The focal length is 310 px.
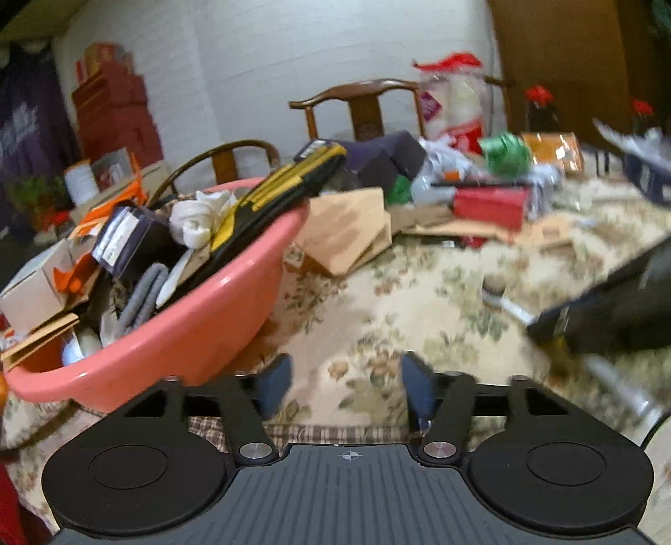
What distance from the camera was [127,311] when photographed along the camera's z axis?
0.624ft

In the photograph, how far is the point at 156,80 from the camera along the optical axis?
1.120 metres

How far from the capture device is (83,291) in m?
0.202

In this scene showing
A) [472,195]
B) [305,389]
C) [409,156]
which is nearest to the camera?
[305,389]

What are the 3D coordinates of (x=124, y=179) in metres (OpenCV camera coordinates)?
(-0.948, -0.443, 1.017)

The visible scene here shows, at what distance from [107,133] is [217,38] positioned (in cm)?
66.9

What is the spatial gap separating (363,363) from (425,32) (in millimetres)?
1508

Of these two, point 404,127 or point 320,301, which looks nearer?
point 320,301

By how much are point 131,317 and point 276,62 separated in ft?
4.565

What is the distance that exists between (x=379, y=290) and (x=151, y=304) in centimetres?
20.2

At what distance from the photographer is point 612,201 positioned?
1.176 feet

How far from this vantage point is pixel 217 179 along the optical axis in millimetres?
1329

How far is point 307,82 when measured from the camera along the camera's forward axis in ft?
3.865

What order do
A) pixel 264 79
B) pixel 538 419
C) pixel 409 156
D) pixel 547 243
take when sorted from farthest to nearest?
pixel 264 79 → pixel 409 156 → pixel 547 243 → pixel 538 419

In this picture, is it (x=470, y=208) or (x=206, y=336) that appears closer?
(x=206, y=336)

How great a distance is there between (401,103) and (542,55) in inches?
27.81

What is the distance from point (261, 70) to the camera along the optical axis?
1.143m

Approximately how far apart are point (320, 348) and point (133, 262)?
0.172 metres

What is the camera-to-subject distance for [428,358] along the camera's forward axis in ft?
0.712

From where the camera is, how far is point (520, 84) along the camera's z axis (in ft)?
3.558

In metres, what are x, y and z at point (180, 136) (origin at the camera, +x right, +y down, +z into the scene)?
(-0.860, -0.753, 1.305)

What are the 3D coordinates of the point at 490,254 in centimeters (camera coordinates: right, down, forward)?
(15.1, -3.2, 31.2)

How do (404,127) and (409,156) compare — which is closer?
(409,156)
